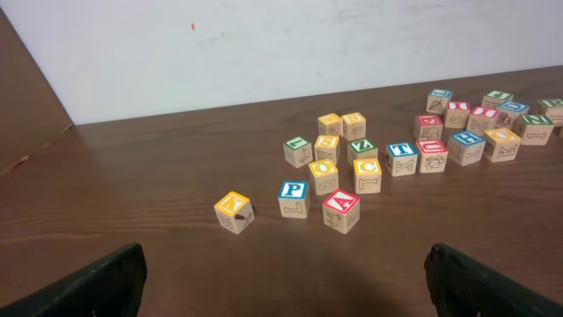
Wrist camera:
Prompt: Suppose I flip the picture like a mirror. Where does the block near x=340, y=203 land relative to the yellow-faced cube near x=503, y=140: left or right?
1. right
2. left
Response: 1

Prompt: To get farther from the yellow-faced cube near x=503, y=140, which way should the gripper slide sideways in the camera's view, right or left?
1. left
2. right
Response: 1

Prompt: Starting a slow downward pan at the top of the picture, which would a viewer see before the other: the yellow-faced cube near x=503, y=140 or the block near x=340, y=203?
1. the block
2. the yellow-faced cube
Response: 2

